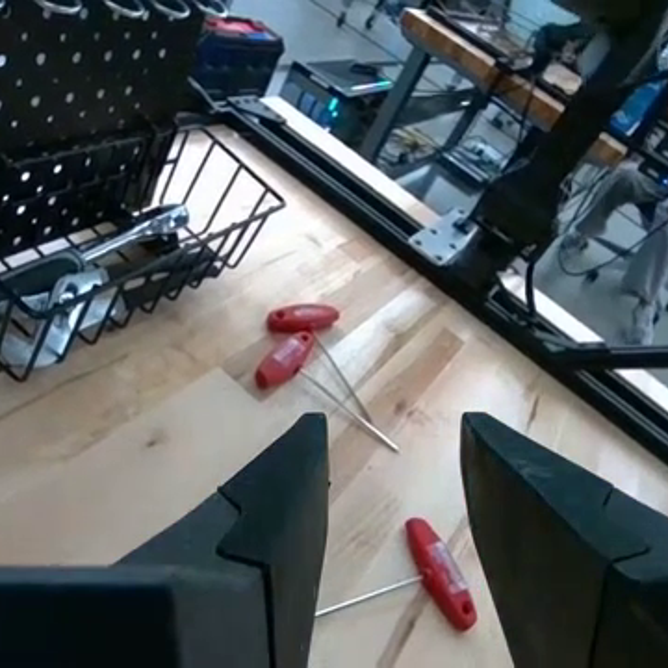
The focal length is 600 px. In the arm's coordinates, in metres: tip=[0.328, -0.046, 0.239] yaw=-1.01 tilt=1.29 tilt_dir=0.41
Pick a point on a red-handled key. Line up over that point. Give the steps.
Red-handled key: at (303, 316)
Spot straight below the gripper: below the picture
Gap right in the picture ≈ 0.061 m
Gap up in the picture ≈ 0.351 m
Picture right, in the arm's axes = (cos(yaw), sin(yaw)) = (cos(-1.01), sin(-1.01)) = (0.532, -0.847)
Picture up, in the arm's axes = (-sin(yaw), cos(yaw)) = (0.847, 0.532)
Move = gap right × picture right + gap up × picture up = 0.061 × (0.532, -0.847) + 0.351 × (0.847, 0.532) = (0.330, 0.135) m
Goal = tip + move = (0.328, -0.046) + (0.330, 0.135) = (0.658, 0.089) m
Length of the move = √(0.330² + 0.135²) = 0.357 m
Lined up before moving (within 0.02 m)? 0.357 ≥ 0.02, so no
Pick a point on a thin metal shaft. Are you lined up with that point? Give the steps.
Thin metal shaft: at (411, 581)
Spot straight below the gripper: below the picture
Gap right in the picture ≈ 0.160 m
Gap up in the picture ≈ 0.139 m
Picture right, in the arm's axes = (cos(yaw), sin(yaw)) = (cos(-1.01), sin(-1.01)) = (0.532, -0.847)
Picture up, in the arm's axes = (-sin(yaw), cos(yaw)) = (0.847, 0.532)
Move = gap right × picture right + gap up × picture up = 0.160 × (0.532, -0.847) + 0.139 × (0.847, 0.532) = (0.203, -0.062) m
Goal = tip + move = (0.328, -0.046) + (0.203, -0.062) = (0.531, -0.108) m
Length of the move = √(0.203² + (-0.062)²) = 0.212 m
Lined up (within 0.02 m)? 0.212 ≥ 0.02, so no
